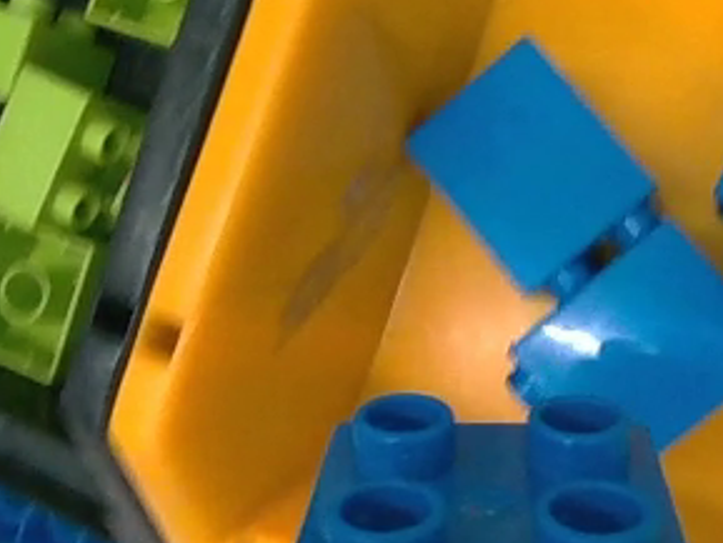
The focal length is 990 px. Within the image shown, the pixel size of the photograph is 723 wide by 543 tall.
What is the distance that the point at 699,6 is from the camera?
20.1 centimetres

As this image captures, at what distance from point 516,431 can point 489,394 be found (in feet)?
0.38

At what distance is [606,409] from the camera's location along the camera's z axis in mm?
92

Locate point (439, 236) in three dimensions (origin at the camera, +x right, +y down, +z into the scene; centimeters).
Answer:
(1.8, -0.8, 21.9)

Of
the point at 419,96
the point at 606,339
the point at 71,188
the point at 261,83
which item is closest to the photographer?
the point at 261,83

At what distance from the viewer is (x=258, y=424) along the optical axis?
0.18 metres

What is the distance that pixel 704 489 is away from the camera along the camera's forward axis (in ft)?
0.64

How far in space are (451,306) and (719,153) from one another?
0.216 ft

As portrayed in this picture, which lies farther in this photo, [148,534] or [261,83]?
[148,534]

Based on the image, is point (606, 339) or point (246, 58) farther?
point (606, 339)

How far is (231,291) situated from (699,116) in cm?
10.6

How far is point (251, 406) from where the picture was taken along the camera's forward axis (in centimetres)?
17.6

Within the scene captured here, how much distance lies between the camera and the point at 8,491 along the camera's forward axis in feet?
0.74

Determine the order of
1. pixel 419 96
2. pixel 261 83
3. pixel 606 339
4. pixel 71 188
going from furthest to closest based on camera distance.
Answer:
1. pixel 71 188
2. pixel 419 96
3. pixel 606 339
4. pixel 261 83

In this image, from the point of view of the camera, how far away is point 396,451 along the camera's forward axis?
88 mm

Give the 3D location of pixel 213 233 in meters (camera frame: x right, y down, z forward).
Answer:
(-0.022, -0.006, 0.152)

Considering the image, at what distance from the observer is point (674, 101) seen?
202mm

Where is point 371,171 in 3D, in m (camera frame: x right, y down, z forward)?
(0.002, -0.019, 0.186)

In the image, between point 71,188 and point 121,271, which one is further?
point 71,188

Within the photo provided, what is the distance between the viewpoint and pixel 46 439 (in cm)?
20.5

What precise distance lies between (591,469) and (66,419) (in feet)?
0.34

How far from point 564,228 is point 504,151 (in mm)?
19

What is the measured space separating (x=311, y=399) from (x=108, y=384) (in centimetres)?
5.0
